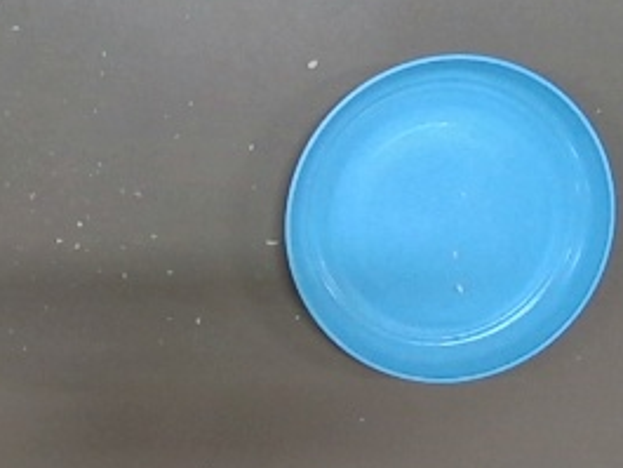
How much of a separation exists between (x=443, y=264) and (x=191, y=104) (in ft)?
0.60

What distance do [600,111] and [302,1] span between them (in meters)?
0.20

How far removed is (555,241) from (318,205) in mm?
150

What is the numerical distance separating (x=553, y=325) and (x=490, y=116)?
136 mm

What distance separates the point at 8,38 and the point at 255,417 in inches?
11.11

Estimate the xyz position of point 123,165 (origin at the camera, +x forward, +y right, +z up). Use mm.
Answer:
(554, -116, 42)

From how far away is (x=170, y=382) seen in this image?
22.84 inches

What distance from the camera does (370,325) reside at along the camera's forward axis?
0.58 metres

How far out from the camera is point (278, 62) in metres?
0.55

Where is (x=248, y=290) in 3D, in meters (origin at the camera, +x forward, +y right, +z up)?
(0.576, -0.041, -0.036)

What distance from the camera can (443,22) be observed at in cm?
56.1

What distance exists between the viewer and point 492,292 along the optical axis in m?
0.58

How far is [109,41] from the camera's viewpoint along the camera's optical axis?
541mm

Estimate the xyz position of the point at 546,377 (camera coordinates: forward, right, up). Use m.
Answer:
(0.607, 0.152, -0.094)

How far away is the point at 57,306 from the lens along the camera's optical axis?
1.850 ft

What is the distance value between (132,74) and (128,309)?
14.6 cm

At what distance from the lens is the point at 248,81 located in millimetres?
554

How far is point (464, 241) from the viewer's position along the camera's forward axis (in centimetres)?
57.9
